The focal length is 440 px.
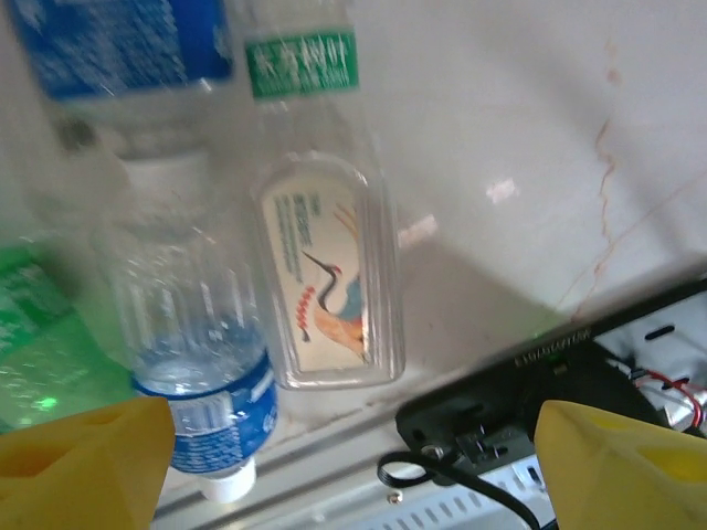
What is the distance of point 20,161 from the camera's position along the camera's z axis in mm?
194

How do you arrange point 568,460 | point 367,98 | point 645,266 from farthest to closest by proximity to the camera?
1. point 645,266
2. point 367,98
3. point 568,460

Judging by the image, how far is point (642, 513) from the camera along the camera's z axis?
0.063 m

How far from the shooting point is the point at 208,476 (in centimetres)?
19.7

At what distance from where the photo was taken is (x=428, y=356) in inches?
9.68

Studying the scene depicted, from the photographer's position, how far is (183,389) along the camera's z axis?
176mm

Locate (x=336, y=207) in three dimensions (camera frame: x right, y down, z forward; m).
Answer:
(-0.006, -0.023, 0.174)

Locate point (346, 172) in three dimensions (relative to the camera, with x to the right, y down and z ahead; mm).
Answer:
(-2, -39, 186)

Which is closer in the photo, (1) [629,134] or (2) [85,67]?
(2) [85,67]

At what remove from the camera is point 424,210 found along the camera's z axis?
20.8 cm

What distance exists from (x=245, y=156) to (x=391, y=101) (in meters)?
0.068

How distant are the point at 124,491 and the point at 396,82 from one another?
0.170 metres

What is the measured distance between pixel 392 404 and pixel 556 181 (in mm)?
154

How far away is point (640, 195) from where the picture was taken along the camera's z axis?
0.678 ft

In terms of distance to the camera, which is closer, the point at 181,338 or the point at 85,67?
the point at 85,67

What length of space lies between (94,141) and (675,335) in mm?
314

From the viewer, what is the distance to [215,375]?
176 mm

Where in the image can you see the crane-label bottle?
(326, 276)
